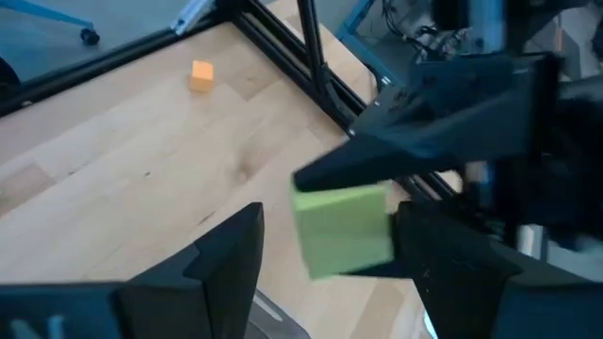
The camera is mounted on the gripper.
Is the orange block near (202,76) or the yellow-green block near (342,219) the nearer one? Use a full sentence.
Between the orange block near (202,76) and the yellow-green block near (342,219), the one closer to the camera is the yellow-green block.
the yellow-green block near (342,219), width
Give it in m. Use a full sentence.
From the image, the width of the yellow-green block near (342,219) is estimated at 0.033 meters.
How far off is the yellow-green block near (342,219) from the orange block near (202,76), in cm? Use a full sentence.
The straight-line distance between the orange block near (202,76) and the yellow-green block near (342,219) is 39.1 centimeters.
